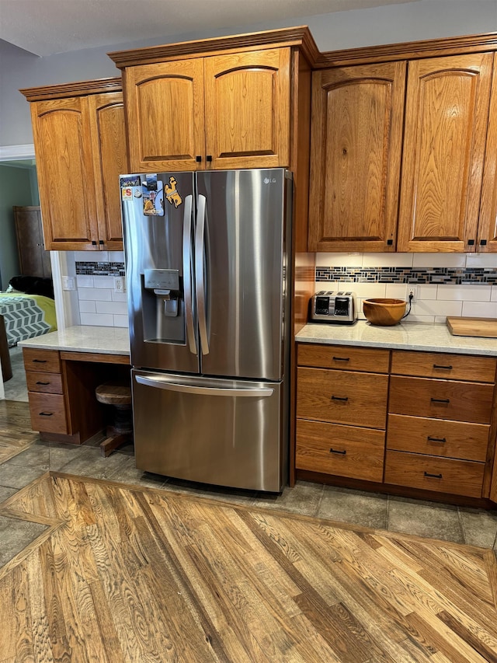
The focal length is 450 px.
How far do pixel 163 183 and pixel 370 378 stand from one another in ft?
4.81

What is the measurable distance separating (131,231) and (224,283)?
1.93 ft

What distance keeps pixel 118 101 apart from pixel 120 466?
2.26 m

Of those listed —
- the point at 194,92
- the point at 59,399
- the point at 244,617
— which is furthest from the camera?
the point at 59,399

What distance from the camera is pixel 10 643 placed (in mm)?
1654

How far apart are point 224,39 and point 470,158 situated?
53.8 inches

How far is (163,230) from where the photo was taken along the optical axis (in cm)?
234

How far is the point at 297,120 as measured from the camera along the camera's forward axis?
2232 mm

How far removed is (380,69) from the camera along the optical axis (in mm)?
2377

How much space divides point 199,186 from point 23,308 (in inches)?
181

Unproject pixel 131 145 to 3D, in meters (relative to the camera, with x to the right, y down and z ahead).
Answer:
(-0.64, -1.01, 2.47)

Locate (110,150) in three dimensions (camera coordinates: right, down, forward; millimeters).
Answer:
(-865, -1135, 2848)

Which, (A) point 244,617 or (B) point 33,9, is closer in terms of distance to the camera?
(A) point 244,617

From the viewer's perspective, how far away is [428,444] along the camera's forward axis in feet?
7.76

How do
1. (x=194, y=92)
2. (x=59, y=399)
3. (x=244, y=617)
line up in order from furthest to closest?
(x=59, y=399) > (x=194, y=92) > (x=244, y=617)

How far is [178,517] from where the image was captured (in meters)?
2.37

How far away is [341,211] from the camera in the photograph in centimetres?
258

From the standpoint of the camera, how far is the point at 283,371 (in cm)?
238

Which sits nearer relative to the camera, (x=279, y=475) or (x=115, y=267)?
(x=279, y=475)

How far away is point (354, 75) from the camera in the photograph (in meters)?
2.42

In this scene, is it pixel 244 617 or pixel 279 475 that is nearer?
pixel 244 617

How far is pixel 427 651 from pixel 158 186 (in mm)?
2279

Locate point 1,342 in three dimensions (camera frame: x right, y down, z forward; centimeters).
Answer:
(-252, 11, 463)
